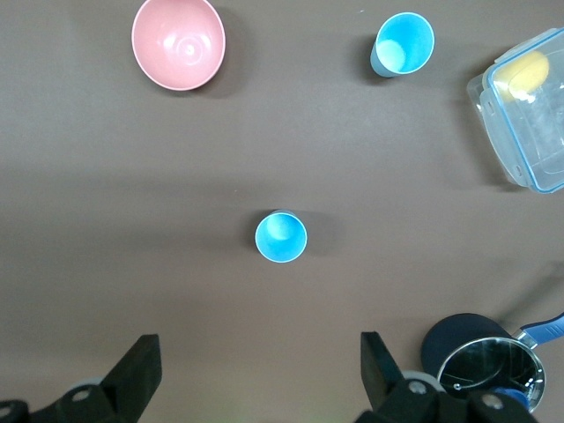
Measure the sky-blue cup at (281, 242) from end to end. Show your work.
Real span ≈ 9.0 cm
Opposite edges: (281, 211), (281, 263)
Span in pixels = 263 - 211 = 52 px
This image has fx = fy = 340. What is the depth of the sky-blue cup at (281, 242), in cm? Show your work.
Depth = focal length × real span / span in pixels = 340 × 9.0 / 52 = 58.8 cm
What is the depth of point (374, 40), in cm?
52.8
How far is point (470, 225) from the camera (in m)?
0.58
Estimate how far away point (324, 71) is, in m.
0.54
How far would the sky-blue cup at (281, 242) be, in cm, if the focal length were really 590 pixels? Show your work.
Depth = focal length × real span / span in pixels = 590 × 9.0 / 52 = 102.1 cm
